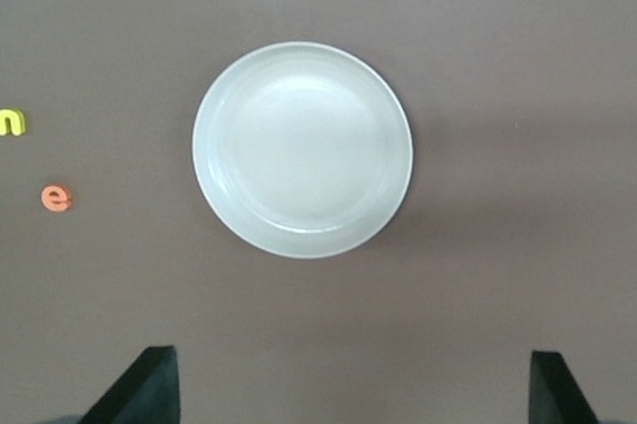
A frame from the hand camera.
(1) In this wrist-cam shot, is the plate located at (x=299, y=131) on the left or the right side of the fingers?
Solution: left
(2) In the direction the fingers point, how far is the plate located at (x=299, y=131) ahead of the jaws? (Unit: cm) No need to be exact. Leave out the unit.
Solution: 39
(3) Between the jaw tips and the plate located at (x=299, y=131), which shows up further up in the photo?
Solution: the plate located at (x=299, y=131)
